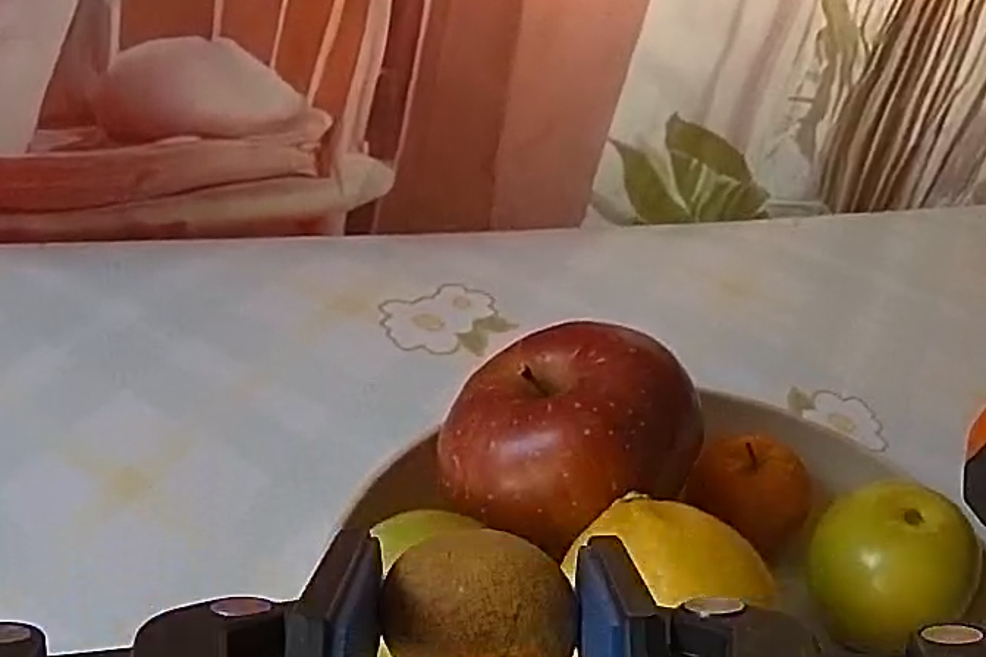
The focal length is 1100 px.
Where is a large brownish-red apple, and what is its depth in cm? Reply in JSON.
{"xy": [578, 415], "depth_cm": 25.1}
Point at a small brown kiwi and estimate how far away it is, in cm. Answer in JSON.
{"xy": [473, 606], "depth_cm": 13.9}
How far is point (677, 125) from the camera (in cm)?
55.4
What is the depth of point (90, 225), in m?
0.47
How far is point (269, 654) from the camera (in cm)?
10.5
